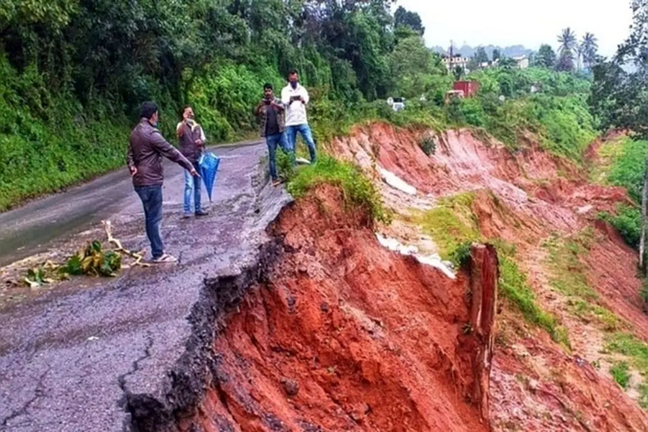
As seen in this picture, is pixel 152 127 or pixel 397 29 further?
pixel 397 29

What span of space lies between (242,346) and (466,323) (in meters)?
4.80

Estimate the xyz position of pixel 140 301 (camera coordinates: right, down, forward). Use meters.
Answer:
(-1.77, 0.82, 7.10)

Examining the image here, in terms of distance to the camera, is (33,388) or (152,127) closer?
(33,388)

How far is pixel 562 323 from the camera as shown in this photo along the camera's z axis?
60.3ft

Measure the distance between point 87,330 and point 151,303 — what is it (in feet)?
2.27

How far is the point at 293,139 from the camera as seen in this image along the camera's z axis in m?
11.8

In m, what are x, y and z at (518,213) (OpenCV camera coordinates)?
(7.63, -0.12, 29.05)

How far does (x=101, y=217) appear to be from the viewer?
12500 millimetres

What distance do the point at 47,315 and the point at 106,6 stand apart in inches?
542

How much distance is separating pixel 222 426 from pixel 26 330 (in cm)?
230

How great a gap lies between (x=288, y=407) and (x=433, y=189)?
2202cm

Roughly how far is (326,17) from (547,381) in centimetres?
3387

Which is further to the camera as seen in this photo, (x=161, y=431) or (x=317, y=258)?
(x=317, y=258)

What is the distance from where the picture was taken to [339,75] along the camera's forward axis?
147ft

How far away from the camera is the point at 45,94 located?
19297 mm

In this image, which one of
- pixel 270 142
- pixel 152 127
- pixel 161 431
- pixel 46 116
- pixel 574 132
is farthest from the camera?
pixel 574 132

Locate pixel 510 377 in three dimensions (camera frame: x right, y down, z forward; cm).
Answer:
(324, 281, 1287)

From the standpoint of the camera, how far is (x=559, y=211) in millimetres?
32500

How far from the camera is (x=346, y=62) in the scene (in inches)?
1784

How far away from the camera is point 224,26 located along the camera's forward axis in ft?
94.2

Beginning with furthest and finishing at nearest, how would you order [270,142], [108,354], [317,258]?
[270,142] → [317,258] → [108,354]

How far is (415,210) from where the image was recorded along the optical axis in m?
20.8
